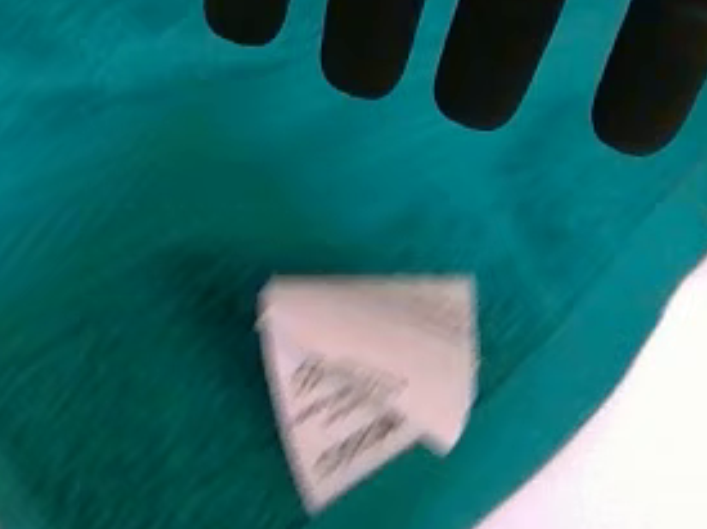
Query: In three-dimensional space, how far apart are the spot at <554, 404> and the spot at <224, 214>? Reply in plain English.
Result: 8.5 centimeters or so.
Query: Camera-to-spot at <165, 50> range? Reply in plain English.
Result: Approximately 24.3 centimeters.
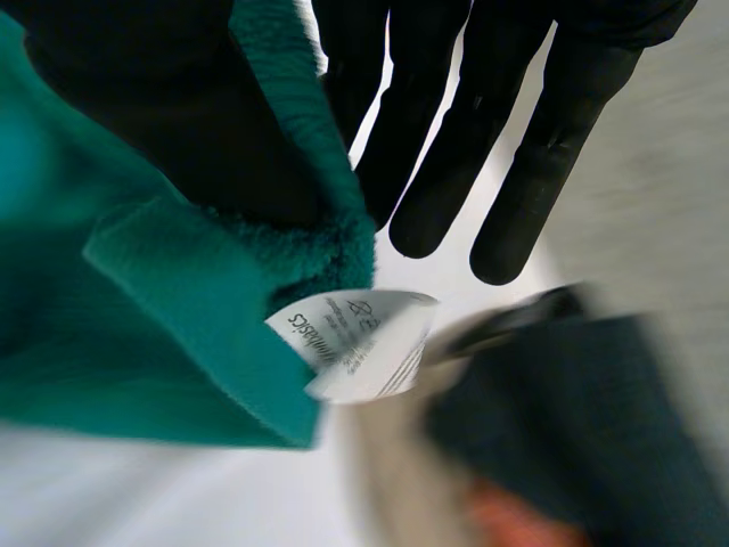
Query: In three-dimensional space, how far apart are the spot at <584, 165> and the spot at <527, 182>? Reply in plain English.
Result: 51.5 centimeters or so.
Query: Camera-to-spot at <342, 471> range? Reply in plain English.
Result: Approximately 27.6 centimeters.
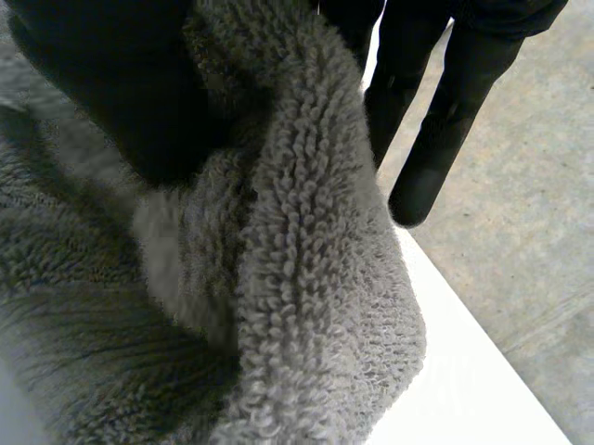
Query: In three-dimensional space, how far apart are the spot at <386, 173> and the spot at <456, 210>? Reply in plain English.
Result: 17.9 centimeters or so.
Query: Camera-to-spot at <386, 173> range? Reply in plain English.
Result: Approximately 79.5 centimeters.
